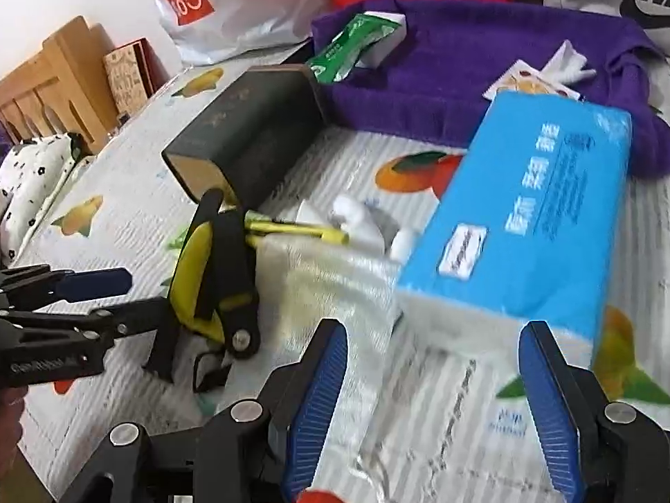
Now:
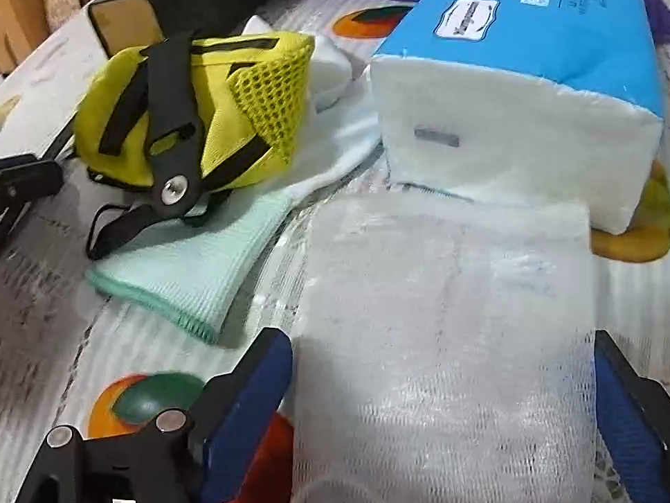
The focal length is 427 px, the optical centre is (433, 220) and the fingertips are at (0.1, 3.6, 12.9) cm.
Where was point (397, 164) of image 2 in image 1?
[419, 334]
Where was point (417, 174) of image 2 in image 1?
[435, 342]
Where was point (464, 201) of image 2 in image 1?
[468, 364]
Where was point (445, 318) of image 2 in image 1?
[447, 448]
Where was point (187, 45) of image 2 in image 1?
[248, 227]
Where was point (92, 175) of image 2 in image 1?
[186, 328]
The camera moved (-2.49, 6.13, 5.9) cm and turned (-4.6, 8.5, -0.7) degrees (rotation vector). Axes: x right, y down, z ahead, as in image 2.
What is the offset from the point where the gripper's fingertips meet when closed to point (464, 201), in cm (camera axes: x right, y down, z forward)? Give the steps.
Match in image 1: (468, 364)
Lens distortion: small
Corrected for the turn = (468, 364) rotated by (4.6, -8.5, 0.7) degrees = (403, 327)
Shift in y = 327 - 201 = 126 px
Pixels from centre = 327 - 220 = 107 px
Depth = (focal length * move down - pixels from centre * move ahead) / shift = (427 * 6.13 - 107 * 5.9) / 126 = (2617.51 - 631.3) / 126 = 1986.21 / 126 = 15.8 cm
Right of the camera = (x - centre x) * depth / focal length = (464 - 433) * 15.8 / 427 = 1.1 cm
Down from the camera = (y - centre y) * depth / focal length = (201 - 220) * 15.8 / 427 = -0.7 cm
From the fingertips = (right, down, depth) - fingertips = (1.1, -0.7, 15.8) - (0.1, 3.6, 12.9) = (1.0, -4.3, 2.9) cm
Between the fingers? no
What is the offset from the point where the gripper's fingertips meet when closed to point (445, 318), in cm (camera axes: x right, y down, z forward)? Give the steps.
Match in image 1: (447, 448)
Lens distortion: too large to triangulate
Depth by eye: about 12.4 cm
Right of the camera = (x - centre x) * depth / focal length = (445 - 433) * 12.4 / 427 = 0.3 cm
Down from the camera = (y - centre y) * depth / focal length = (318 - 220) * 12.4 / 427 = 2.8 cm
From the fingertips = (right, down, depth) - fingertips = (0.3, 2.8, 12.4) - (0.1, 3.6, 12.9) = (0.2, -0.8, -0.5) cm
Between the fingers? yes
